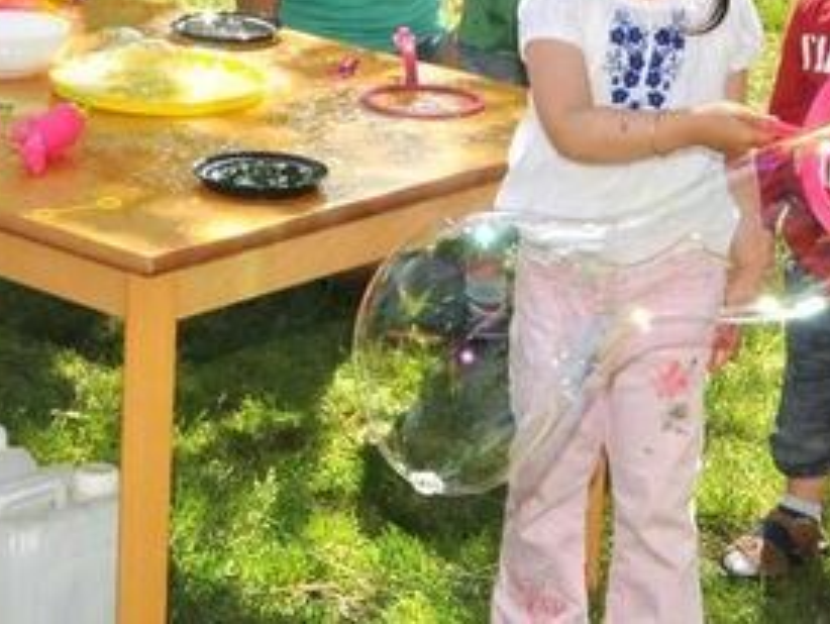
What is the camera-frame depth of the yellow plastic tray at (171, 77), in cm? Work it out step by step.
Edges: (49, 72), (267, 88)
True span parallel to the image plane ≈ 35.7 cm
Span in pixels = √((267 − 49)² + (88 − 72)²) = 219 px
Focal length ≈ 2690 px
Distance from the camera = focal length × true span ÷ span in pixels = 2690 × 35.7 ÷ 219 = 438.5 cm
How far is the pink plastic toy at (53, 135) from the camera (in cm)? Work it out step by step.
Edges: (13, 147), (86, 119)
True span parallel to the image plane ≈ 11.7 cm
Span in pixels = √((86 − 13)² + (147 − 119)²) = 78 px
Distance from the camera = focal length × true span ÷ span in pixels = 2690 × 11.7 ÷ 78 = 403.5 cm
